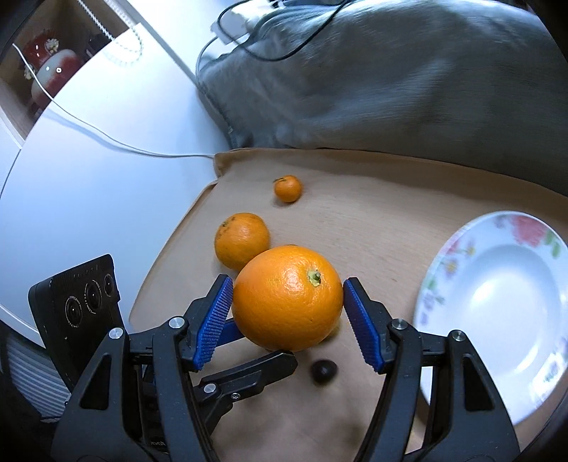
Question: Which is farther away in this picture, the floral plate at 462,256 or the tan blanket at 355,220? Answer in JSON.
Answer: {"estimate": "tan blanket"}

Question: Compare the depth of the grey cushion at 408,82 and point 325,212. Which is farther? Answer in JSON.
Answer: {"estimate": "point 325,212"}

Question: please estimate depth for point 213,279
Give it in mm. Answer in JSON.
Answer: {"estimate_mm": 291}

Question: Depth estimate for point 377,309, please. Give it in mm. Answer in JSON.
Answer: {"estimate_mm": 84}

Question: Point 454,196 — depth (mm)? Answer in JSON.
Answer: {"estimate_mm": 176}

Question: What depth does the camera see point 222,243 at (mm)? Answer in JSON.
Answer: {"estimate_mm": 247}

